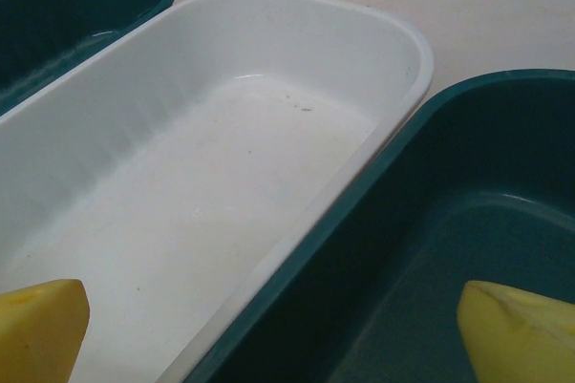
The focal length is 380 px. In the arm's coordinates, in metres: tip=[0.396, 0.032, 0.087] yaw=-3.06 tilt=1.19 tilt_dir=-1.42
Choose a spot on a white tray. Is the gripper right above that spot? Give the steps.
White tray: at (179, 160)
Spot straight below the gripper: (281, 321)
Gap right in the picture ≈ -0.070 m
Gap up in the picture ≈ 0.117 m
Picture right, in the arm's axes = (cos(yaw), sin(yaw)) = (cos(-3.06), sin(-3.06)) = (-0.997, -0.082)
Picture up, in the arm's axes = (-sin(yaw), cos(yaw)) = (0.082, -0.997)
Move = gap right × picture right + gap up × picture up = -0.070 × (-0.997, -0.082) + 0.117 × (0.082, -0.997) = (0.079, -0.111) m
Target = tip + move = (0.396, 0.032) + (0.079, -0.111) = (0.475, -0.079) m
Length of the move = √(0.079² + (-0.111)²) = 0.136 m
Lined up (within 0.02 m)? 0.136 ≥ 0.02, so no
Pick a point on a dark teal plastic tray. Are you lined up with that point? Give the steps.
Dark teal plastic tray: at (465, 199)
Spot straight below the gripper: (281, 321)
Gap right in the picture ≈ 0.082 m
Gap up in the picture ≈ 0.070 m
Picture right, in the arm's axes = (cos(yaw), sin(yaw)) = (cos(-3.06), sin(-3.06)) = (-0.997, -0.082)
Picture up, in the arm's axes = (-sin(yaw), cos(yaw)) = (0.082, -0.997)
Move = gap right × picture right + gap up × picture up = 0.082 × (-0.997, -0.082) + 0.070 × (0.082, -0.997) = (-0.076, -0.077) m
Target = tip + move = (0.396, 0.032) + (-0.076, -0.077) = (0.320, -0.045) m
Length of the move = √((-0.076)² + (-0.077)²) = 0.108 m
Lined up (within 0.02 m)? 0.108 ≥ 0.02, so no
